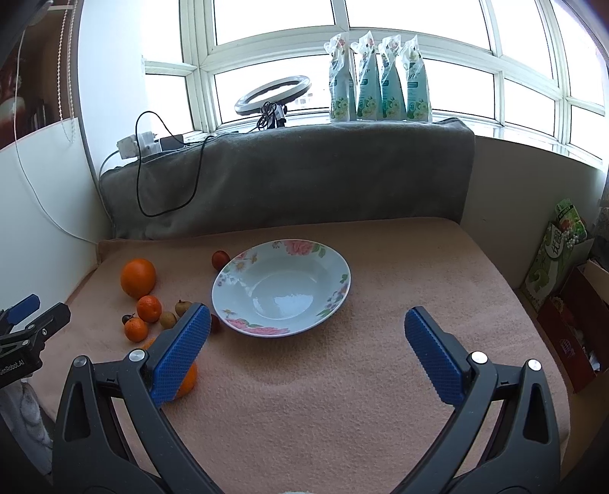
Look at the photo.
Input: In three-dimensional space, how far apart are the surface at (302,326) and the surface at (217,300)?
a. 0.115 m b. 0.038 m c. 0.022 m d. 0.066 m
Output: a. 0.115 m
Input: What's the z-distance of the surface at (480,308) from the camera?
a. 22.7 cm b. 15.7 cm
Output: a. 22.7 cm
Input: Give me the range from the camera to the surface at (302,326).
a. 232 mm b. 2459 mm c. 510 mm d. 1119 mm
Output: a. 232 mm
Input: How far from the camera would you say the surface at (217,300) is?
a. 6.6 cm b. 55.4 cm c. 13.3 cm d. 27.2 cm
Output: d. 27.2 cm
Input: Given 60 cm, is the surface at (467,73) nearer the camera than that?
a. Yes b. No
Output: b. No
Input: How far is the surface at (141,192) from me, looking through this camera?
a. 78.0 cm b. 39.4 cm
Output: b. 39.4 cm
